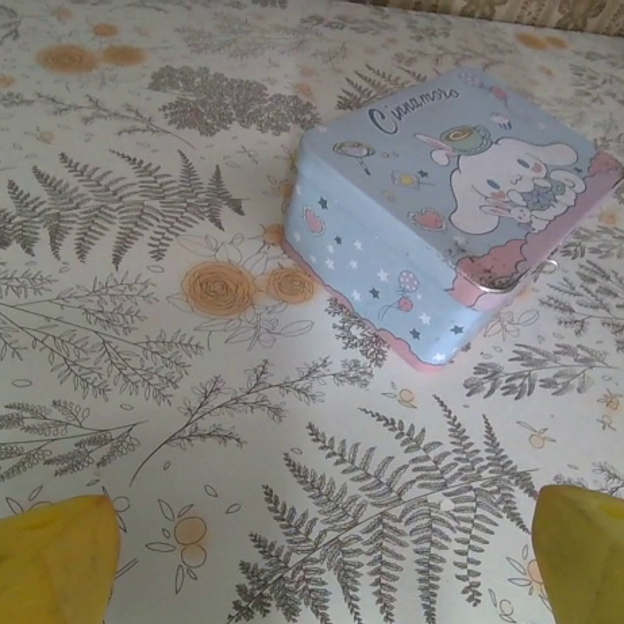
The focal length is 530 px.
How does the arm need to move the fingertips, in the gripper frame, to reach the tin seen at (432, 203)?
5.4 cm to the right, 1.4 cm up and 18.6 cm forward to reach the tin.
